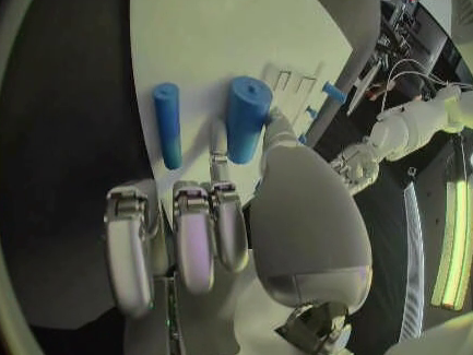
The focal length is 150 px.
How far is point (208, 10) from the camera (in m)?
0.062
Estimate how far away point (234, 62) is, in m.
0.098
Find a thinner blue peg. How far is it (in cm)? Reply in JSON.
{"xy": [167, 125], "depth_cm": 7.4}
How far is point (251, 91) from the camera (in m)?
0.105
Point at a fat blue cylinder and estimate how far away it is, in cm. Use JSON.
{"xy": [246, 115], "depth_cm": 10.8}
